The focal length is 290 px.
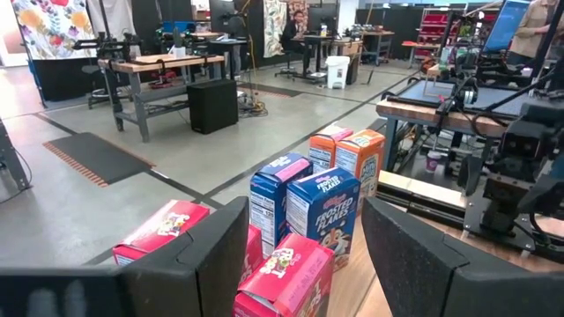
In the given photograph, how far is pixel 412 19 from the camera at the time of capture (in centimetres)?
619.9

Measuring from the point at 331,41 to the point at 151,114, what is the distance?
160.36 inches

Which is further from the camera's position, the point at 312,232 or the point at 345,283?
the point at 345,283

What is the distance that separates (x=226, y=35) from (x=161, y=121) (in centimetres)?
185.0

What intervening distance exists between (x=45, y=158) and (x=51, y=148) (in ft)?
1.003

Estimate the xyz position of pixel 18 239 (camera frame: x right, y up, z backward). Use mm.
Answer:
(-1691, -500, -1805)

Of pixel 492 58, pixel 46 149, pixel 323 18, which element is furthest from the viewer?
pixel 323 18

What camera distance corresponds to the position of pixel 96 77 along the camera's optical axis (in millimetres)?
4681

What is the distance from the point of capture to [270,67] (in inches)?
273.78

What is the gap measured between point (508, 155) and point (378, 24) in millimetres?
7156

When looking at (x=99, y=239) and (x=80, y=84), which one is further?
(x=80, y=84)

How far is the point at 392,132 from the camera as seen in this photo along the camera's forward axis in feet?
5.765

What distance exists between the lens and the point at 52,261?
164.2 cm

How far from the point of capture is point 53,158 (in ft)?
9.428

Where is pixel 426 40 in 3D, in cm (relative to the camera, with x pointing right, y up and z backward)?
(313.5, 264.4, -623.9)

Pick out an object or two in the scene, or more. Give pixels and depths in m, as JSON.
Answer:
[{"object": "rows", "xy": [304, 211], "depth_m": 0.286}, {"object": "seated person", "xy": [295, 27], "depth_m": 5.884}]

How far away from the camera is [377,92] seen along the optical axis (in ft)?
18.361

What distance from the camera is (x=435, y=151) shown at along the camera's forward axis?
2.247m
